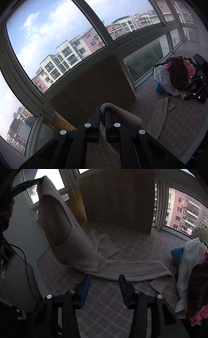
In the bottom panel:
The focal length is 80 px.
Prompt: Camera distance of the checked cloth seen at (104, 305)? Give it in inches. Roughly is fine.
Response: Its depth is about 9 in.

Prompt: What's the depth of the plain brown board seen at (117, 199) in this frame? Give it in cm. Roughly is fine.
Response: About 36 cm from the camera.

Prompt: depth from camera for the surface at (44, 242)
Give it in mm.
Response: It's about 522 mm away.

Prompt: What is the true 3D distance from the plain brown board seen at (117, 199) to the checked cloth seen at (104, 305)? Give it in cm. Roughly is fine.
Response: Best guess: 51 cm.

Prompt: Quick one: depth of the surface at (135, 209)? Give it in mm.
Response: Roughly 359 mm from the viewpoint.

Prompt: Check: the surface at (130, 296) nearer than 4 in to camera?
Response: Yes.

